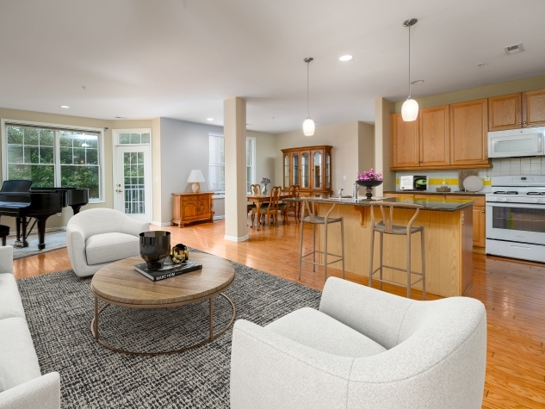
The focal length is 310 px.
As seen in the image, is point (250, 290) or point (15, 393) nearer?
point (15, 393)

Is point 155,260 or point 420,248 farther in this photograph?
point 420,248

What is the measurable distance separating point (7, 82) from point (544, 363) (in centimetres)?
660

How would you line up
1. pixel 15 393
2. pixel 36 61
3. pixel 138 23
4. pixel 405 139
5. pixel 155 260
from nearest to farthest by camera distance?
pixel 15 393, pixel 155 260, pixel 138 23, pixel 36 61, pixel 405 139

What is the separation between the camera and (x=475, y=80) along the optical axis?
15.6 ft

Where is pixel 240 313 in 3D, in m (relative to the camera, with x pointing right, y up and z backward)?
(-0.27, -0.89, -2.53)

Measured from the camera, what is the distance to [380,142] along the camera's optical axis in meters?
5.58

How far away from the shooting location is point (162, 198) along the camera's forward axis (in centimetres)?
717

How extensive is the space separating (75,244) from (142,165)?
15.1ft

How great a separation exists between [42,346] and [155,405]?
3.52 feet

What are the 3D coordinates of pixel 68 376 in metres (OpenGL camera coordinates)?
(-1.16, -0.98, -1.70)

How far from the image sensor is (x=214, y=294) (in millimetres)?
2023

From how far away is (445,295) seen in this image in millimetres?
3127

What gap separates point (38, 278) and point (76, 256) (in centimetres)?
65

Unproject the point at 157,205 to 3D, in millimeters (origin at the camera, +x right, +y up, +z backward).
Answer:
(-2789, -21, -7323)

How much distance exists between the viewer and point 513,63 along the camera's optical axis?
4.11m

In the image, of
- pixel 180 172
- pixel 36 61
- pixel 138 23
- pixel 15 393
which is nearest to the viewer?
pixel 15 393

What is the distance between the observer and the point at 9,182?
16.0ft

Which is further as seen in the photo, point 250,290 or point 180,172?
point 180,172

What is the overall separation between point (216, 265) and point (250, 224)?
4.92 meters

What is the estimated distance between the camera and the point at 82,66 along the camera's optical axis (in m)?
3.83

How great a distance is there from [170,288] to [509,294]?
3189 millimetres

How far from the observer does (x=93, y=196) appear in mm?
7059
